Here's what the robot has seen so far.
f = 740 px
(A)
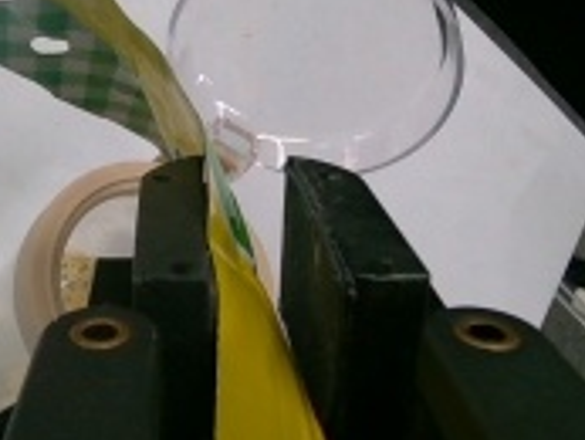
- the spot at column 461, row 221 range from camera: 42.7 centimeters
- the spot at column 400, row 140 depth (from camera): 21.7 centimeters
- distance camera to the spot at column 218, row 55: 21.0 centimeters
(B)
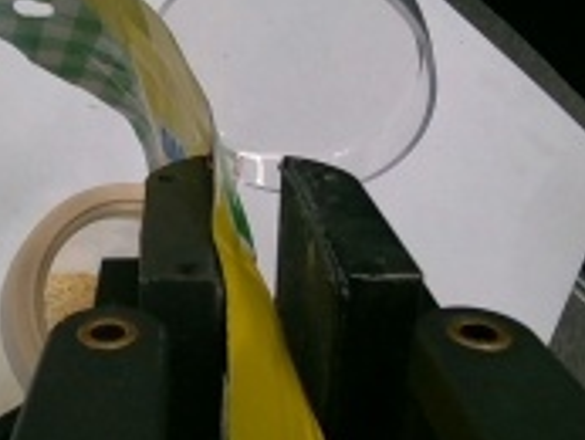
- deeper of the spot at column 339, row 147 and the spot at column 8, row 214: the spot at column 8, row 214
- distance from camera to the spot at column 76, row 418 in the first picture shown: 6.2 centimeters
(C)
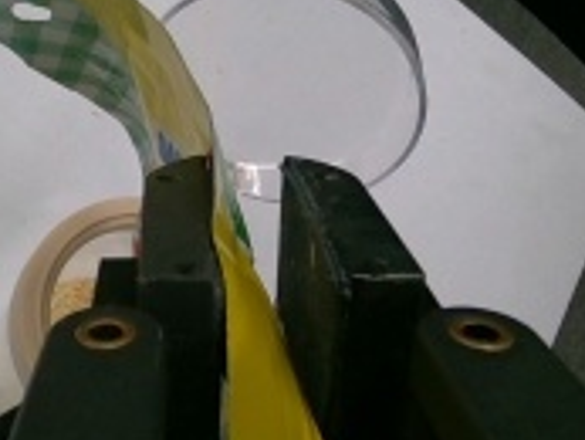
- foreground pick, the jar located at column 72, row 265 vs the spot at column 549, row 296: the jar located at column 72, row 265
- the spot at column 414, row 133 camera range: 20.5 centimeters
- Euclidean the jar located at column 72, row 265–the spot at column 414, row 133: 11.4 centimeters
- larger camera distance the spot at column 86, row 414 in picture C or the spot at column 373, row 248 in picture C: the spot at column 373, row 248 in picture C
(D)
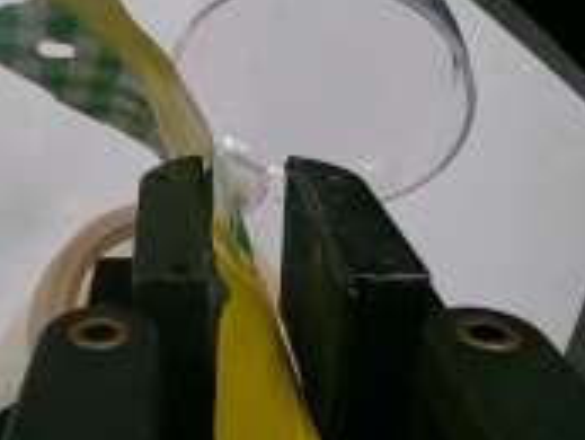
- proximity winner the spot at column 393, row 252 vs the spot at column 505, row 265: the spot at column 393, row 252
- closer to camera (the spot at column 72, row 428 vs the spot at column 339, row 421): the spot at column 72, row 428
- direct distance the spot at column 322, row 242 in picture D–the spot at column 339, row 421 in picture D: 2.1 centimeters
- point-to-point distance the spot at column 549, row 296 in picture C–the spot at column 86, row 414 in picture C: 40.2 centimeters
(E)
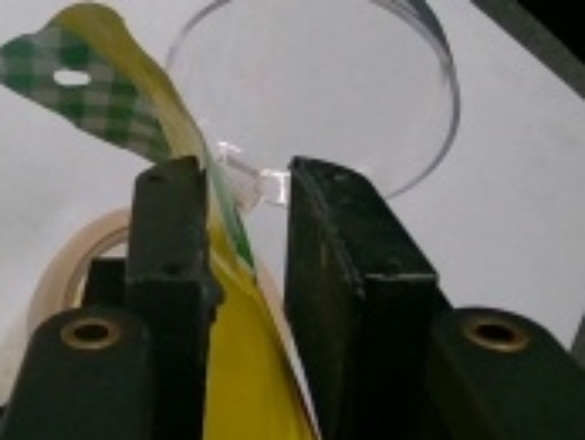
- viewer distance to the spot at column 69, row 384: 6.6 centimeters
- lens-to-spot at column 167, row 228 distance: 9.2 centimeters
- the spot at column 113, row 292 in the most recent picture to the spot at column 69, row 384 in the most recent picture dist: 3.1 centimeters
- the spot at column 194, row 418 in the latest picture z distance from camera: 8.2 centimeters
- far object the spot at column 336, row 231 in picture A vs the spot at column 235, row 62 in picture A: the spot at column 235, row 62 in picture A
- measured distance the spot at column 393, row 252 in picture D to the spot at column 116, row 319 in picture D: 3.2 centimeters
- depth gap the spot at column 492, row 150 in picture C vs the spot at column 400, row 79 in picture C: 25.1 centimeters
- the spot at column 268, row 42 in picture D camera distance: 19.3 centimeters
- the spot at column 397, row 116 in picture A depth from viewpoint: 21.5 centimeters
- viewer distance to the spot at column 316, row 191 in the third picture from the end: 10.3 centimeters
